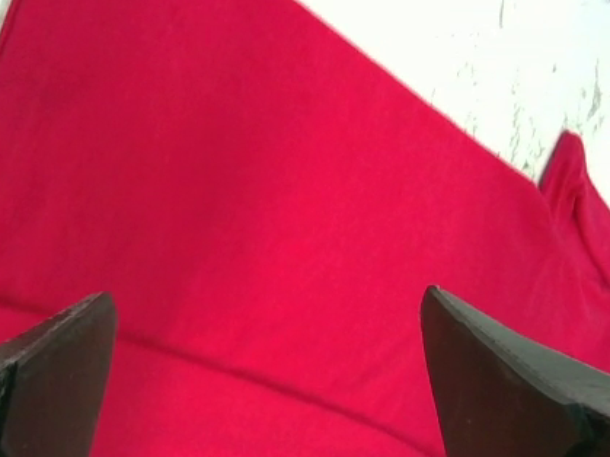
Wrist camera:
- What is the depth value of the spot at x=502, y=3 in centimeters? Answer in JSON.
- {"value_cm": 42}
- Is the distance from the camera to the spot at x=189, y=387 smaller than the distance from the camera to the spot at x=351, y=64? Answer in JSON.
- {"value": true}
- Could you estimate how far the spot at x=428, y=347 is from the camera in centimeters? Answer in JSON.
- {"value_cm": 14}
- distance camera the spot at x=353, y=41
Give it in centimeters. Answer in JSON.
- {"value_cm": 34}
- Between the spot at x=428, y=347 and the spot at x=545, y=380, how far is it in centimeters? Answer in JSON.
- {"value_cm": 6}
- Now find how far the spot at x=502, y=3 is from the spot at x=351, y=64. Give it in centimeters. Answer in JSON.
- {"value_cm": 16}
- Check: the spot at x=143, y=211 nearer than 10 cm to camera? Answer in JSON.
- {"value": false}
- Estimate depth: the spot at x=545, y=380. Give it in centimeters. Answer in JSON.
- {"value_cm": 9}
